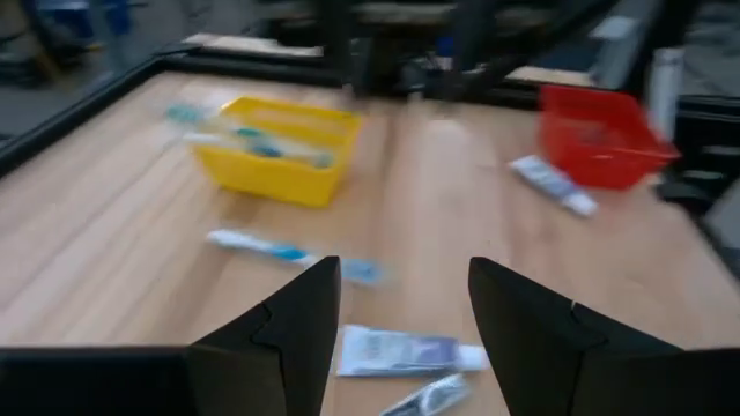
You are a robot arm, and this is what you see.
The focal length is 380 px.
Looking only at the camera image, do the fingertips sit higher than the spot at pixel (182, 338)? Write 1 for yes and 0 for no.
1
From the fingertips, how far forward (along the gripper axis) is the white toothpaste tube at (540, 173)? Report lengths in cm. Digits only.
31.1
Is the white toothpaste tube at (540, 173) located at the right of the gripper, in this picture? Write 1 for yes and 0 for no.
1
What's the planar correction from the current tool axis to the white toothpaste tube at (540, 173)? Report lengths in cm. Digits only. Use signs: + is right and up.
17.6, -4.8
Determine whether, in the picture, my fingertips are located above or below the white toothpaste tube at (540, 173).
below
